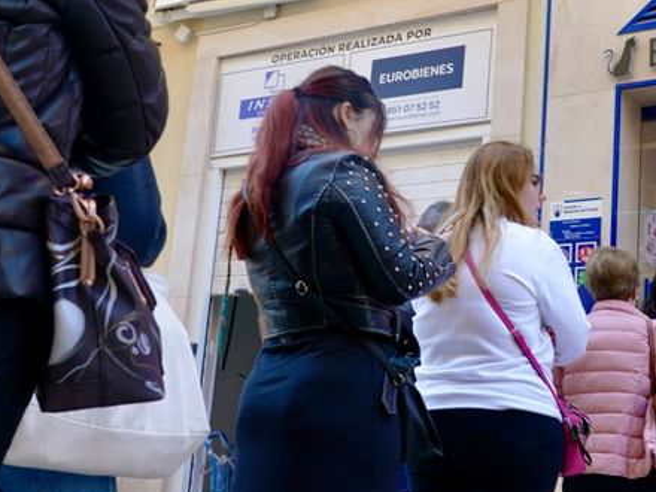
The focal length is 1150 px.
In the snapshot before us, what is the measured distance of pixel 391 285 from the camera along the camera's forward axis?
2654mm

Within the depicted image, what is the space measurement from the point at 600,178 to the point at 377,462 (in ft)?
15.2

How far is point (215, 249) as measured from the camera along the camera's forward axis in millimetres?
9379

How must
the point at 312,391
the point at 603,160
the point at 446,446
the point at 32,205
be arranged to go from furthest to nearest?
the point at 603,160 → the point at 446,446 → the point at 312,391 → the point at 32,205

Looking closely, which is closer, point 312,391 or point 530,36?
point 312,391

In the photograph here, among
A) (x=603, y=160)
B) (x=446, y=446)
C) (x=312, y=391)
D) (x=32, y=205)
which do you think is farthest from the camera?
(x=603, y=160)

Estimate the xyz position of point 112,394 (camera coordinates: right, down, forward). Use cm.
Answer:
(-31, 22, 175)

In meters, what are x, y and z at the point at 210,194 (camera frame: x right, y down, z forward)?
(-0.91, -0.41, 9.38)

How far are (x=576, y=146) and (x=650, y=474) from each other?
3.23 metres

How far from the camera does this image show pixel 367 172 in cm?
277

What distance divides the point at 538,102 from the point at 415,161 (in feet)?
4.07

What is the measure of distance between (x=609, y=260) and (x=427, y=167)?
12.0 feet

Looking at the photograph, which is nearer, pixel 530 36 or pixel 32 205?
pixel 32 205

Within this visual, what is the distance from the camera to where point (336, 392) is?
2.64m

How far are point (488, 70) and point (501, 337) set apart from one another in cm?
490

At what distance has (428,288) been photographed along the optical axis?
273 cm

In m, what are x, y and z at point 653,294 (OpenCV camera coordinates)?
(1.68, 0.25, 5.82)

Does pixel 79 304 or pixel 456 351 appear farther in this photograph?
pixel 456 351

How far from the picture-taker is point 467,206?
3578 mm

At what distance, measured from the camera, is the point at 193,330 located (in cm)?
909

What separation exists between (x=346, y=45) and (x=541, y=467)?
19.9 feet

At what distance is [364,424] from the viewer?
8.69 ft

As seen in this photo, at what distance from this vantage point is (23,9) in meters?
1.74
